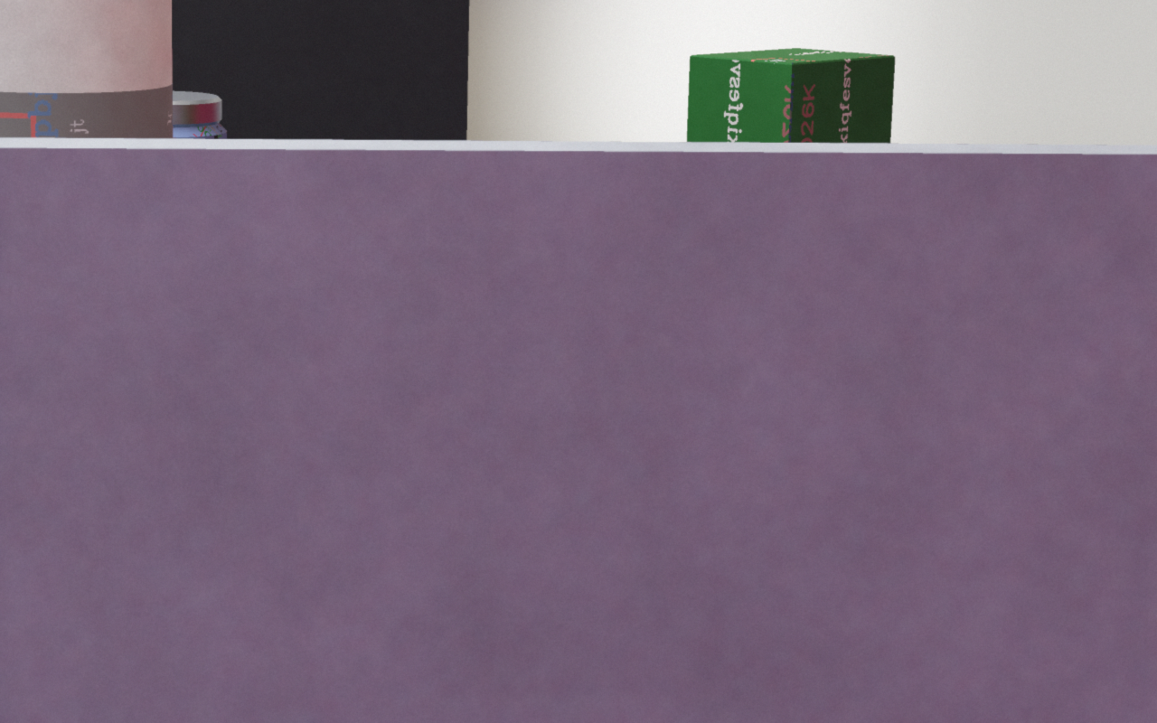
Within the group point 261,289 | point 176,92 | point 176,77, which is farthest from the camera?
point 176,77

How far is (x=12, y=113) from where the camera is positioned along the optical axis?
0.78 metres

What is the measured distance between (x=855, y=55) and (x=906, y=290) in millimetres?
575

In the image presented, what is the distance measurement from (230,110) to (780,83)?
4.987 feet

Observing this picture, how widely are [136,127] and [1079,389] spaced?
14.86 inches

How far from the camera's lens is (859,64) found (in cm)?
109.3

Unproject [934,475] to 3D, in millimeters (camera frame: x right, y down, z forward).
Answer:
(88, 28, 564)

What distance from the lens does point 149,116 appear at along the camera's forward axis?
2.653 feet

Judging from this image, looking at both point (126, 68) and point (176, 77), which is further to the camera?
point (176, 77)

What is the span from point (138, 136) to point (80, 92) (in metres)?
0.03

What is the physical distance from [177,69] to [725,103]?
1.50m

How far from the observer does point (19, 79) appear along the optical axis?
781mm

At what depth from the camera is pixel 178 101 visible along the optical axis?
1286mm

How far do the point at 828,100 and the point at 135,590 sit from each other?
0.61 m

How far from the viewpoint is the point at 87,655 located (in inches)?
20.92

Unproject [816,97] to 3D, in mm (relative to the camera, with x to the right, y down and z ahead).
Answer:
(112, -124, 1068)

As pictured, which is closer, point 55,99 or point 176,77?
point 55,99

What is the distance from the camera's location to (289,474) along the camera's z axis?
532 millimetres

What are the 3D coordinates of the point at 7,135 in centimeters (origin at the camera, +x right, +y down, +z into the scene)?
(-19.6, -7.8, 78.5)

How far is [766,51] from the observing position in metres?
1.12

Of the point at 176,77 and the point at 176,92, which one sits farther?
the point at 176,77

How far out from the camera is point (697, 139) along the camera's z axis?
1087 millimetres

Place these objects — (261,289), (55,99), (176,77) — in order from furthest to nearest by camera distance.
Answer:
(176,77) → (55,99) → (261,289)
